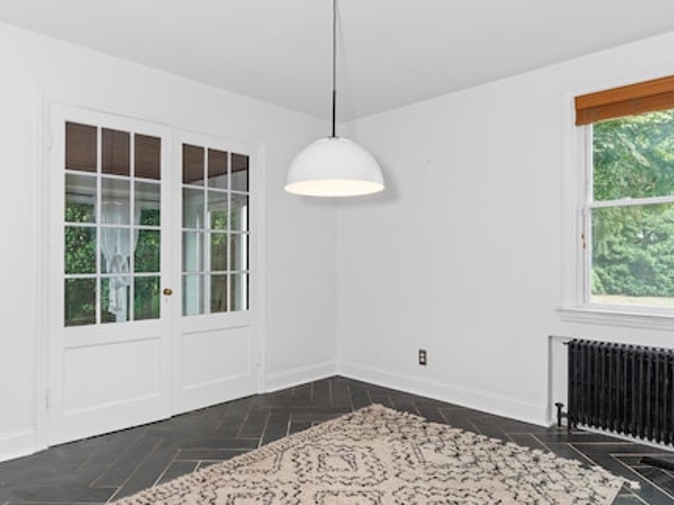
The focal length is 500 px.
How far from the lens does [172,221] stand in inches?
152

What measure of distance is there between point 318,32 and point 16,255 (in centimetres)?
236

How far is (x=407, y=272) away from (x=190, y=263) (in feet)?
6.43

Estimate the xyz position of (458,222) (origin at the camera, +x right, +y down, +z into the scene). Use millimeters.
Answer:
(1033, -256, 4299)

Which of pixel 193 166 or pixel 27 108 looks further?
pixel 193 166

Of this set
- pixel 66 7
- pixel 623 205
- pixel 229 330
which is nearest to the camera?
pixel 66 7

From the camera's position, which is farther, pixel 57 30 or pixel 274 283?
pixel 274 283

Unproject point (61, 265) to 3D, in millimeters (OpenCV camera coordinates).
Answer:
(-1830, 82, 3252)

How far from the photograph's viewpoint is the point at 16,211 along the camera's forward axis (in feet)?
10.0

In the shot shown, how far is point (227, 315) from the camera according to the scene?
4260 millimetres

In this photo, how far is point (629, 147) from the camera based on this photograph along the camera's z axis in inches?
139

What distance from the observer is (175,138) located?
12.7 feet

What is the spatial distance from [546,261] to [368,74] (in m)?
1.97

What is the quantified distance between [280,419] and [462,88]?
306 cm

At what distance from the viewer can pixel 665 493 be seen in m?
2.70

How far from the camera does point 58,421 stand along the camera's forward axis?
128 inches

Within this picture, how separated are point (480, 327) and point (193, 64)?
3.06 m

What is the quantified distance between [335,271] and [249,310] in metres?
1.15

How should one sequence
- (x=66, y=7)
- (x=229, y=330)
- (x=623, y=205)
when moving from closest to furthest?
(x=66, y=7) → (x=623, y=205) → (x=229, y=330)

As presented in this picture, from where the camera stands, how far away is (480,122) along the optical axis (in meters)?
4.14

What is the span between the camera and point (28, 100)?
10.2ft

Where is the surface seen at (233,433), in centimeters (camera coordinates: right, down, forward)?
(-73, 127, 350)

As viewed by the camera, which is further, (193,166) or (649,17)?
(193,166)
